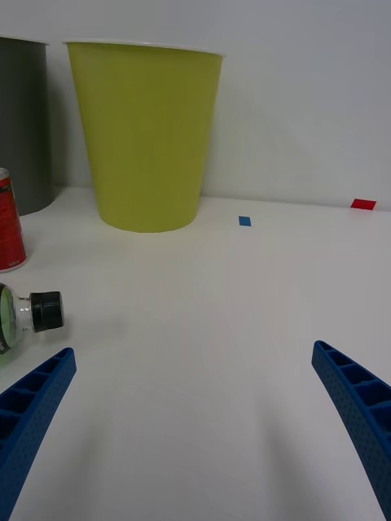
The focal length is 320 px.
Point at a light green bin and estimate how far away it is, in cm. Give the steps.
Position in the image: (147, 134)
Endpoints: (130, 231), (144, 45)
Size in the image = sqrt((144 - 130)**2 + (231 - 45)**2) = 187 px
True size ~ 22.9 cm
Depth = focal length * true size / size in the image = 320 * 22.9 / 187 = 39.2 cm
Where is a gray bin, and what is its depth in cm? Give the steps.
Position in the image: (24, 123)
Endpoints: (20, 40), (28, 213)
Size in the image = sqrt((28 - 20)**2 + (213 - 40)**2) = 173 px
True size ~ 22.6 cm
Depth = focal length * true size / size in the image = 320 * 22.6 / 173 = 41.8 cm
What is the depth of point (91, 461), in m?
0.197
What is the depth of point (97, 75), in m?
0.351
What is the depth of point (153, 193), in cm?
43.1
